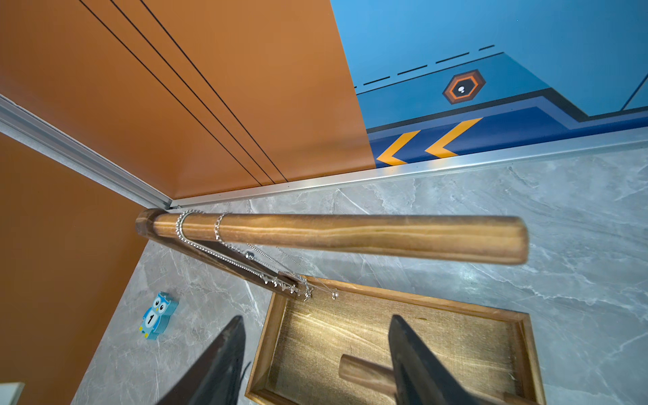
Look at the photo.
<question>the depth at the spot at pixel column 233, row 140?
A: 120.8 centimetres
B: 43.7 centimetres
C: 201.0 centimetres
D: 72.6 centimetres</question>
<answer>B: 43.7 centimetres</answer>
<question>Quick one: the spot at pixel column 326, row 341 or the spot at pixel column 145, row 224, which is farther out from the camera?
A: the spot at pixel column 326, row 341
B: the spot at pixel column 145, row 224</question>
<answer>A: the spot at pixel column 326, row 341</answer>
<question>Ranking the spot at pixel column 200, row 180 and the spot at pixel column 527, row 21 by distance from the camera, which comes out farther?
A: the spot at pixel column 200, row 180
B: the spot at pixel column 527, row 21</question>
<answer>A: the spot at pixel column 200, row 180</answer>
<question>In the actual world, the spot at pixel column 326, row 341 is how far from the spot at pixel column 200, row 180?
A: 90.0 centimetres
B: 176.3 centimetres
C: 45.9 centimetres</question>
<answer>C: 45.9 centimetres</answer>
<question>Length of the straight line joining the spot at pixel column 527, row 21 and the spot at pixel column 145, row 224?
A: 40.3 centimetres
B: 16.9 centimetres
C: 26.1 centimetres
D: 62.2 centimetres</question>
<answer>A: 40.3 centimetres</answer>
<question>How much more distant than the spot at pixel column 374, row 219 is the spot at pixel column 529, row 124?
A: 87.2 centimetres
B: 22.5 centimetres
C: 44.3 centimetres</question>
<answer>B: 22.5 centimetres</answer>
